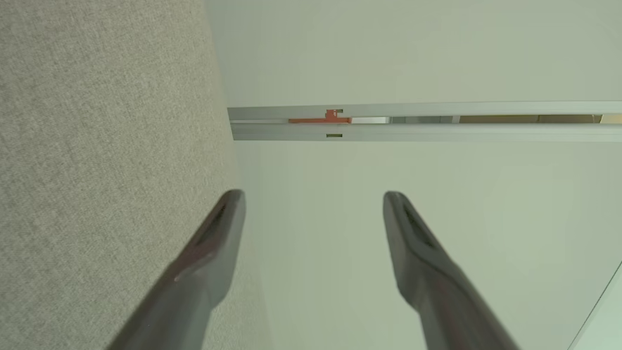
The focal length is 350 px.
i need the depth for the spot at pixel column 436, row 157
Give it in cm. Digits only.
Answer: 77
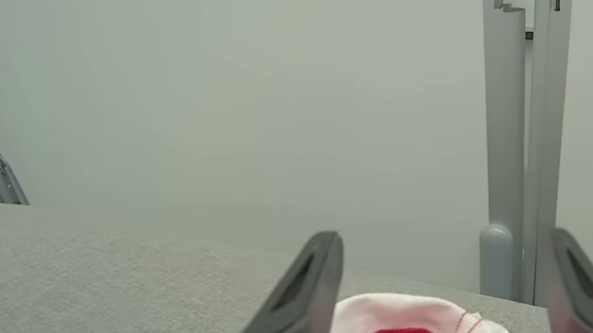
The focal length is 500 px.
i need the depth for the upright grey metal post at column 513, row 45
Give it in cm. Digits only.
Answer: 43
